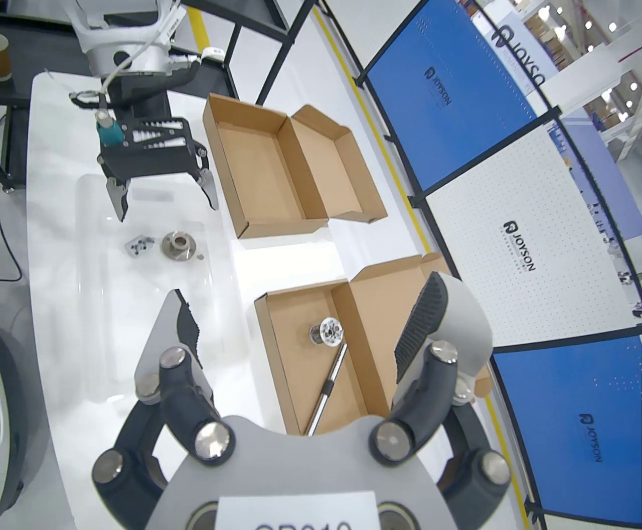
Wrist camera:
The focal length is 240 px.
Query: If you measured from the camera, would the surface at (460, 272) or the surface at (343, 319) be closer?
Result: surface at (343, 319)
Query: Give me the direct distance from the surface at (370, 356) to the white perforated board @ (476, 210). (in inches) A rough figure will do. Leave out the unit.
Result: 66
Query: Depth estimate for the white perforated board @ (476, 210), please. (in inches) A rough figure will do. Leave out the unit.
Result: 66
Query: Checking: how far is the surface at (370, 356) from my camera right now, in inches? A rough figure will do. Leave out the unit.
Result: 20
